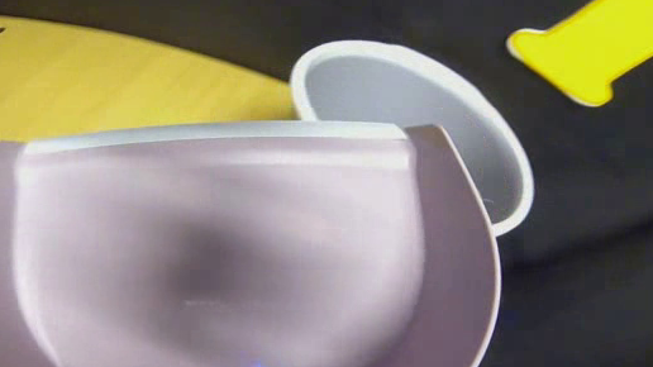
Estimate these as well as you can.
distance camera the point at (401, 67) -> 38.6 cm.
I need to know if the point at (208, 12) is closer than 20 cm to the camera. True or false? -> False.
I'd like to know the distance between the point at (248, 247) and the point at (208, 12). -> 48.8 cm.
